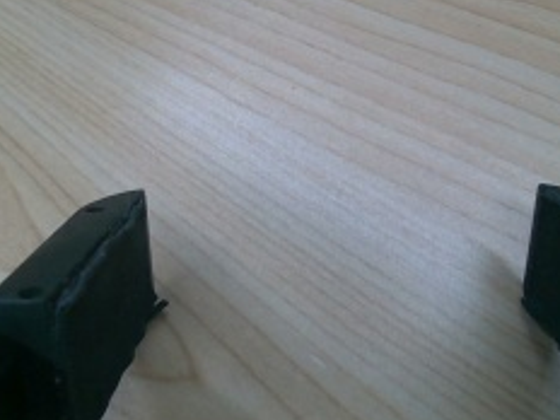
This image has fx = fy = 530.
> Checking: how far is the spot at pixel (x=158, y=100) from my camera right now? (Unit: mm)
It's about 128 mm away.
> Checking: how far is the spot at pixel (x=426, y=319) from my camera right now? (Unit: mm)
It's about 102 mm away.
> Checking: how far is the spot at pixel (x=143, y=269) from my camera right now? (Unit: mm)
It's about 85 mm away.
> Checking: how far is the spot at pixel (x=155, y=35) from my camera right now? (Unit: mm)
It's about 138 mm away.
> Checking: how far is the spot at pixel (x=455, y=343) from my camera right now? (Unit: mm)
It's about 100 mm away.
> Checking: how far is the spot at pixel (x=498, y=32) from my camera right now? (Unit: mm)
It's about 135 mm away.
